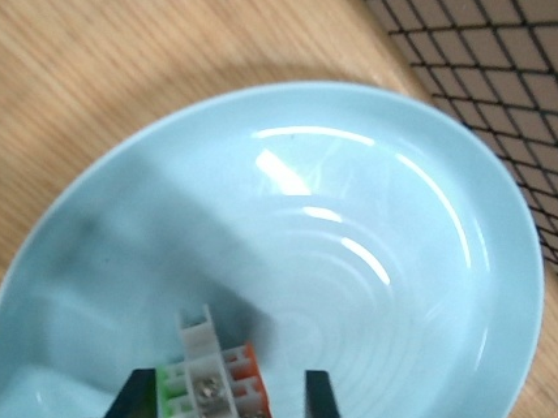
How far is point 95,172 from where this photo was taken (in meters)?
0.125

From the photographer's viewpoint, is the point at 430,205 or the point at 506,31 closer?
the point at 506,31

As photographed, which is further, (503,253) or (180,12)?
(503,253)

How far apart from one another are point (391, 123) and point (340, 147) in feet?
0.054

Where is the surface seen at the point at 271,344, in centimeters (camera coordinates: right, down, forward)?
(-0.3, 4.7, 17.4)

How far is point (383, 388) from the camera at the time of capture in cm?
19.6

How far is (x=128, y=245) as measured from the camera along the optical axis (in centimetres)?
14.7

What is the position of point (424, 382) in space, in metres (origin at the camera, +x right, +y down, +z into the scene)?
(0.058, 0.069, 0.200)

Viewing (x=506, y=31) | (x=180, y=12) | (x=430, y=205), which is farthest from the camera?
(x=430, y=205)

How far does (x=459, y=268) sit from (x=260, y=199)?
0.080m

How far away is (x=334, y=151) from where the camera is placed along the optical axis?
15.4 cm

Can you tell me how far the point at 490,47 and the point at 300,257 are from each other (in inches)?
3.22

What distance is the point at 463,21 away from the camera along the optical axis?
0.419 ft

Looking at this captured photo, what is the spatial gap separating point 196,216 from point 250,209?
0.055ft

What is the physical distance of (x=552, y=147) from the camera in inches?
5.59

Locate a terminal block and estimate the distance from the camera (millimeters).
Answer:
(218,409), 141 millimeters

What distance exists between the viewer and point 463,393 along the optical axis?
0.201 m

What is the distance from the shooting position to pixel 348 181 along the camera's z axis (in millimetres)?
160
